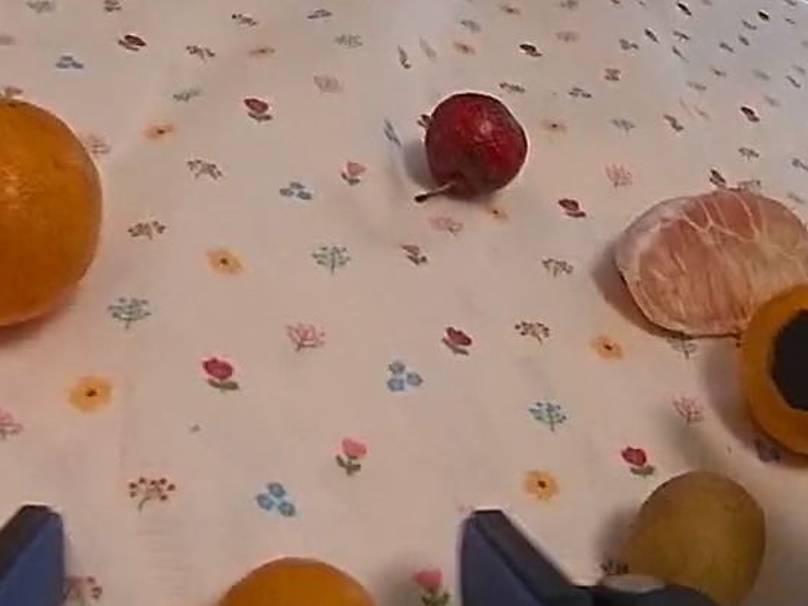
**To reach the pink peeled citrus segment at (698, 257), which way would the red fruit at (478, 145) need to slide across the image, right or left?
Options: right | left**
right

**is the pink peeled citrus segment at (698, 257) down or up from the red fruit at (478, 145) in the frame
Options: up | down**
down

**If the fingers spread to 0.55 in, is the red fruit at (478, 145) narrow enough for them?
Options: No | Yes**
No

